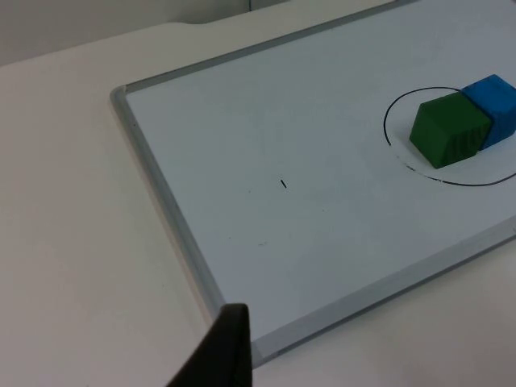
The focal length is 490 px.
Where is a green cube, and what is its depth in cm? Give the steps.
Position in the image: (450, 129)
Endpoints: (422, 103), (473, 155)
Apparent size = √((473 - 422)² + (155 - 103)²) = 73 px
Actual size ≈ 7.6 cm
Depth = focal length × actual size / apparent size = 490 × 7.6 / 73 = 51.0 cm
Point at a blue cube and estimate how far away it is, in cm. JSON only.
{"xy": [492, 93], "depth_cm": 50.0}
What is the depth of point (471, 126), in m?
0.474
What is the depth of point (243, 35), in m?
0.691
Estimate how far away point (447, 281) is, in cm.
42.9
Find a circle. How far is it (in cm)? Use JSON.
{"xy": [493, 165], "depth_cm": 50.7}
